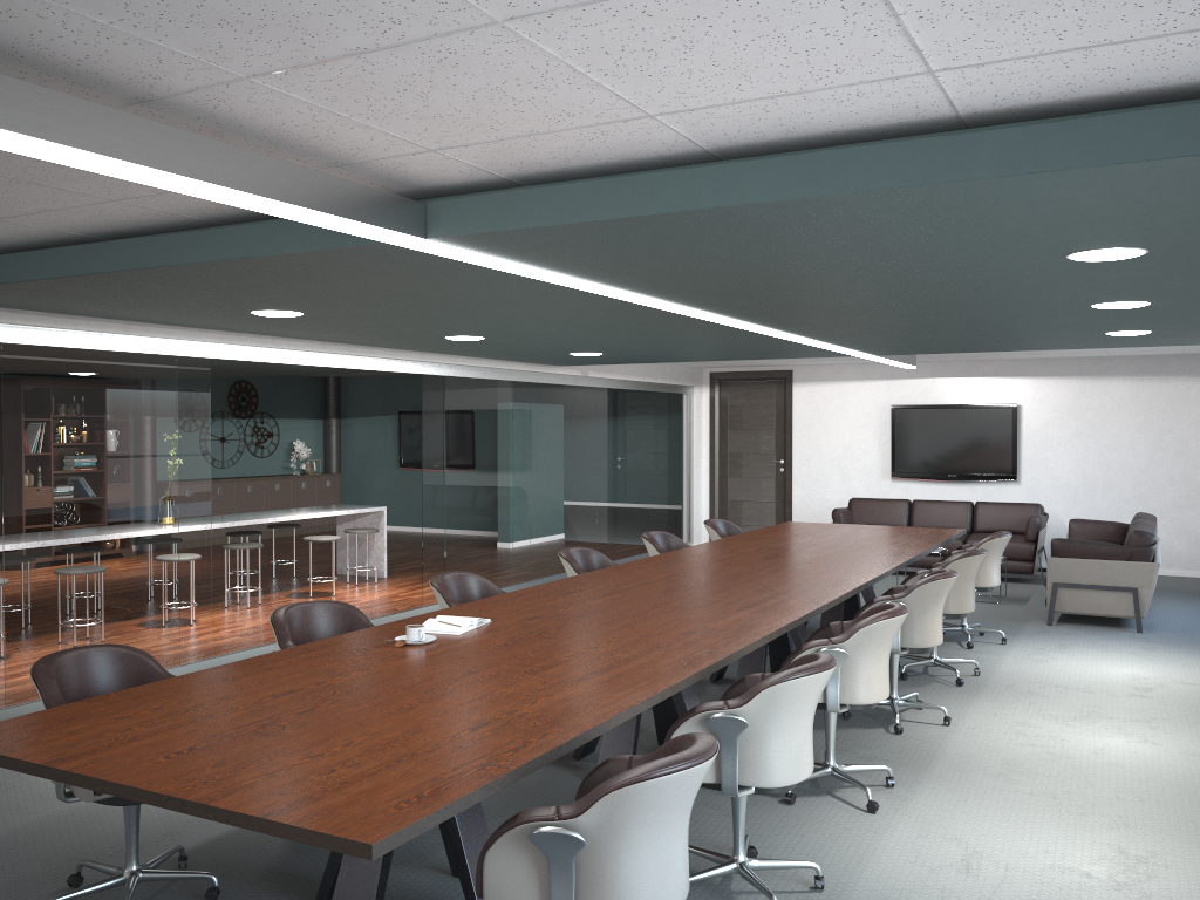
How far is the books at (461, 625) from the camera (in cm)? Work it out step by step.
Edge pixels: (422, 623), (489, 623)
Actual size ≈ 25.3 cm
Apparent size = 489 - 422 = 67 px
Focal length ≈ 1040 px
Distance = focal length × actual size / apparent size = 1040 × 25.3 / 67 = 392.7 cm
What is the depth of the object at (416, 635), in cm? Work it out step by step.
Edge pixels: (396, 637), (437, 638)
Actual size ≈ 14.6 cm
Apparent size = √((437 - 396)² + (638 - 637)²) = 41 px
Distance = focal length × actual size / apparent size = 1040 × 14.6 / 41 = 370.3 cm
